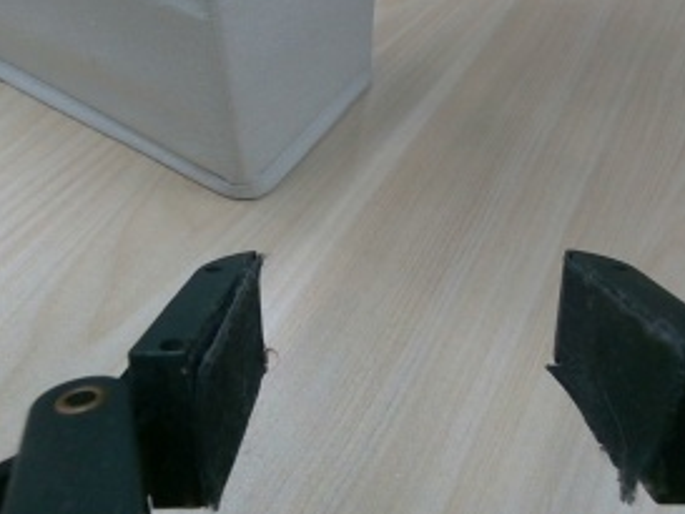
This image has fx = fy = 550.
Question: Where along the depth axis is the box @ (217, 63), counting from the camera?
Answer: Somewhere near 174 mm.

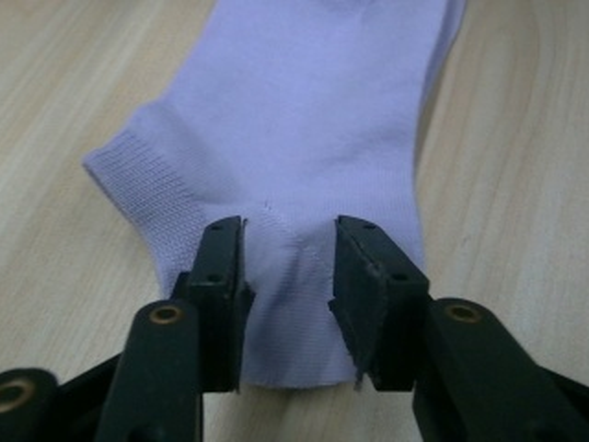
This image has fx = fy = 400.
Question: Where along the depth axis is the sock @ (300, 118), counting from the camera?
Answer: Somewhere near 128 mm.

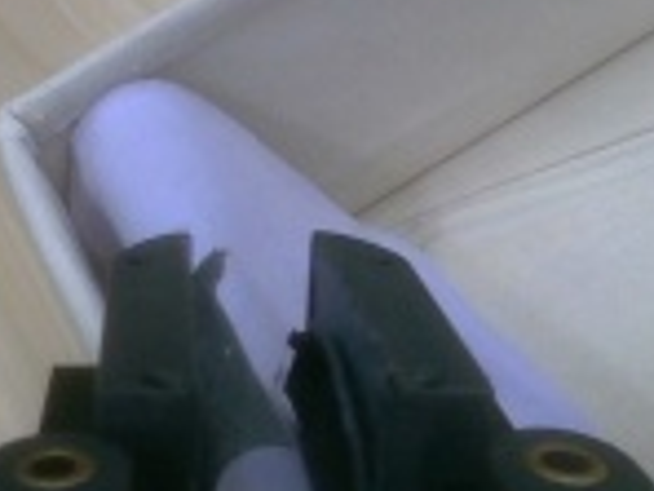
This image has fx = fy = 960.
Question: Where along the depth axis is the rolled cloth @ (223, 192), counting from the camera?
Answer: Somewhere near 127 mm.

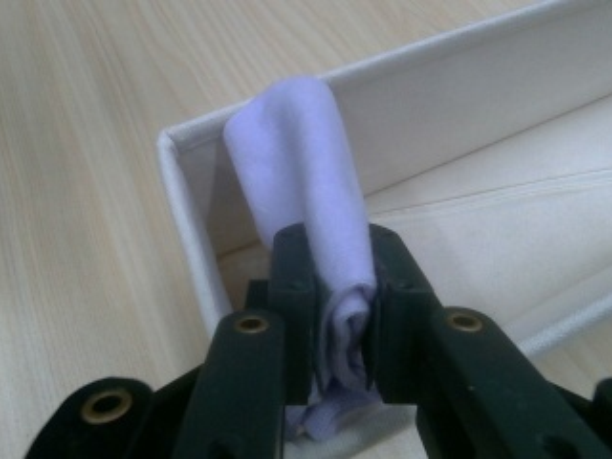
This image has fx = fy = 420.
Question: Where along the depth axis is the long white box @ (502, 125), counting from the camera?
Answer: Somewhere near 226 mm.

